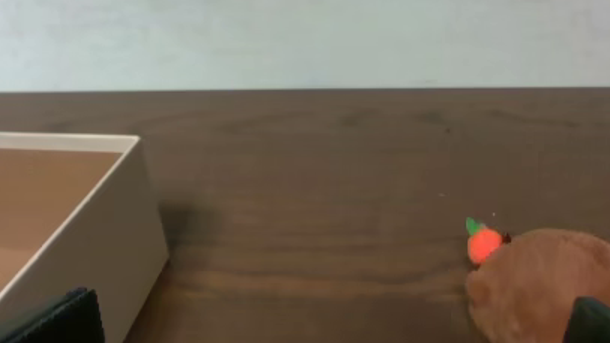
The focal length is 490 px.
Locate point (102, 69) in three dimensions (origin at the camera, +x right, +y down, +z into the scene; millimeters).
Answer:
(-254, -129, 618)

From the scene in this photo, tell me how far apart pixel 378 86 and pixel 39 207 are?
0.397m

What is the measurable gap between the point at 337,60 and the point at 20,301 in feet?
1.471

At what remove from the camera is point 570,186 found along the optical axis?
41.1cm

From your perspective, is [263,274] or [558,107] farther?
[558,107]

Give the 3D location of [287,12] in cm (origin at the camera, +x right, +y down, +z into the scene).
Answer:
(-2.0, -18.5, 55.9)

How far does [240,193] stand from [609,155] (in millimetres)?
350

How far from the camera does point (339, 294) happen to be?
32.5cm

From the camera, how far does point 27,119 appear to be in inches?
22.61

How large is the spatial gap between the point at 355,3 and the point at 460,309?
369mm

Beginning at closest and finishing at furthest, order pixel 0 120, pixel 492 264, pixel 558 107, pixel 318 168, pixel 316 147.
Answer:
pixel 492 264, pixel 318 168, pixel 316 147, pixel 558 107, pixel 0 120

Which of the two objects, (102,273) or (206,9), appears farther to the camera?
(206,9)

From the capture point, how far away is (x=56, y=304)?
89mm

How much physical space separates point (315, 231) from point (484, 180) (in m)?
0.163

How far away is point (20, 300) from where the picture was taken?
0.214 meters

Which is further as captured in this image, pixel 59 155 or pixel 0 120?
pixel 0 120

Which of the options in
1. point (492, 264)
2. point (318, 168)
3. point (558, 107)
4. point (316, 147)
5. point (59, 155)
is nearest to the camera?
point (492, 264)

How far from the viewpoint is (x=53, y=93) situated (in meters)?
0.636

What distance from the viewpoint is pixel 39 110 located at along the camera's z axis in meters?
0.597

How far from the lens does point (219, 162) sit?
1.553 ft

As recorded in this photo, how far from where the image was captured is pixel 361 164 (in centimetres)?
45.8

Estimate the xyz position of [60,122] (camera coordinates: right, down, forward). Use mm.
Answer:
(-279, -57, 566)

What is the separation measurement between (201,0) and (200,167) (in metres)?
0.214
